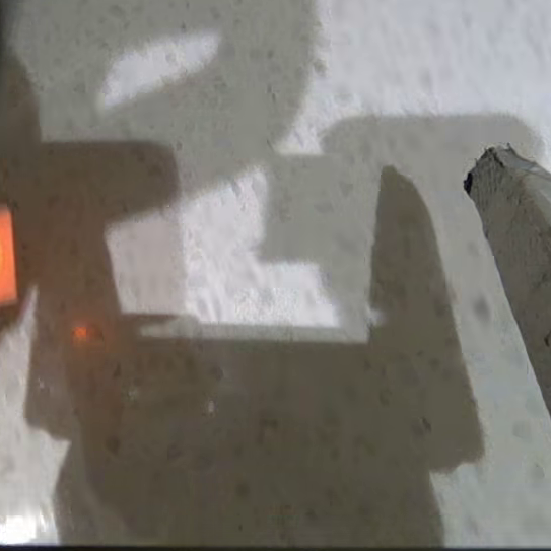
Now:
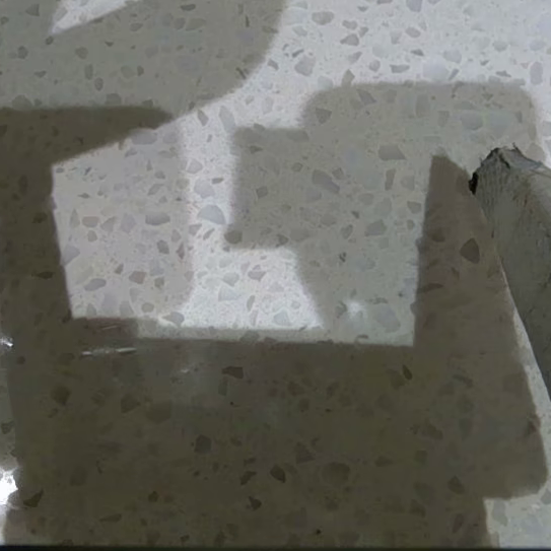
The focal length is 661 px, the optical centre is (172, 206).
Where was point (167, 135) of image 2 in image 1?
[204, 203]
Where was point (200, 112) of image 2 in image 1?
[233, 181]
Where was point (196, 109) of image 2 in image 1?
[229, 179]
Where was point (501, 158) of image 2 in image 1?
on the gripper
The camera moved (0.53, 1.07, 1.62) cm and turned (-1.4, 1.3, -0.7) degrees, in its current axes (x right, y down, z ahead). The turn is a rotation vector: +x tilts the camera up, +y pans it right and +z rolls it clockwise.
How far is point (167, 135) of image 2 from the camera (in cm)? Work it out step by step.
In image 1: (204, 203)
Lens distortion: small
Corrected for the turn = (204, 203) rotated by (1.4, -1.3, 0.7) degrees = (189, 187)
Disparity in y = 187 − 135 = 52 px
Pixels from centre = 187 − 206 = -19 px
Depth = (focal length × move down − pixels from centre × move ahead) / disparity = (661 × 1.07 − (-19) × 1.62) / 52 = (707.27 − (-30.78)) / 52 = 738.05 / 52 = 14.2 cm
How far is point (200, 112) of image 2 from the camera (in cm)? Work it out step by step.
In image 1: (233, 181)
Lens distortion: small
Corrected for the turn = (233, 181) rotated by (1.4, -1.3, 0.7) degrees = (218, 166)
Disparity in y = 166 − 112 = 54 px
Pixels from centre = 166 − 206 = -40 px
Depth = (focal length × move down − pixels from centre × move ahead) / disparity = (661 × 1.07 − (-40) × 1.62) / 54 = (707.27 − (-64.8)) / 54 = 772.07 / 54 = 14.3 cm
